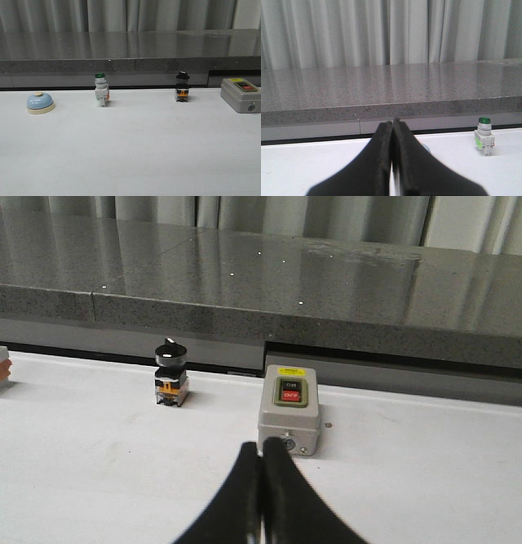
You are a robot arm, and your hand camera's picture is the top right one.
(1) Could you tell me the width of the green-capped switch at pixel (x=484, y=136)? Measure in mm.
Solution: About 40 millimetres.
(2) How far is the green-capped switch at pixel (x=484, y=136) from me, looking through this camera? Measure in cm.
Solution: Roughly 43.5 centimetres.
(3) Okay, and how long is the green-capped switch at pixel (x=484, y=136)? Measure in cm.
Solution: Approximately 8.3 centimetres.
